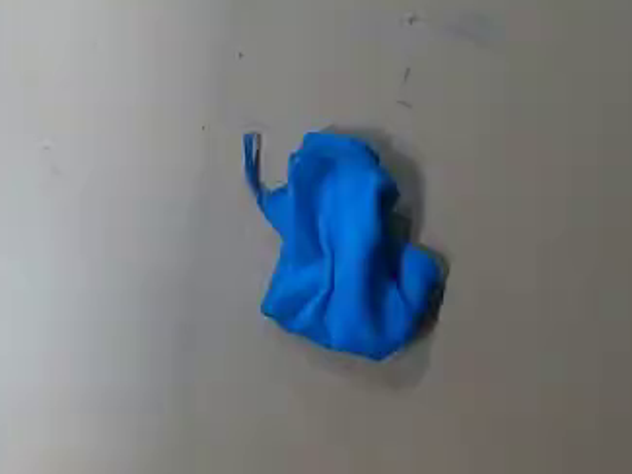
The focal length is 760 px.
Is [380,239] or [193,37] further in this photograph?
[193,37]

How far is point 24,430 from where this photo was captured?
1.840 ft

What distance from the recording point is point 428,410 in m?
0.563

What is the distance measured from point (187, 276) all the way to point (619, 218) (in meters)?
0.317

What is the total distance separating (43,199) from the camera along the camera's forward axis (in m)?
0.552

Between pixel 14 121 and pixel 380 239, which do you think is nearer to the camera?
pixel 380 239

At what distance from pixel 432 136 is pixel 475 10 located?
0.090m

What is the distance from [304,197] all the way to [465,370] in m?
0.178

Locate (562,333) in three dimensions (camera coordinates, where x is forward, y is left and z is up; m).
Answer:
(0.561, -0.183, -0.072)

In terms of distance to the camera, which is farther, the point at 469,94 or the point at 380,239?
the point at 469,94

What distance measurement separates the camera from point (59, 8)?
0.545m

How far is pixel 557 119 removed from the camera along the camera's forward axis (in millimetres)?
551

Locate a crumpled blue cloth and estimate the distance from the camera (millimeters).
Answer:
(347, 253), 515 millimeters

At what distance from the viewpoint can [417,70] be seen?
54.9cm

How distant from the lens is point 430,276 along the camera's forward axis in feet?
1.749

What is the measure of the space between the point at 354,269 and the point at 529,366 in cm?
16.1

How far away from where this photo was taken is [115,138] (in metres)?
0.550

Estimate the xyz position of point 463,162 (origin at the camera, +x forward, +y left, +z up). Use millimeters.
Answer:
(553, -105, 52)
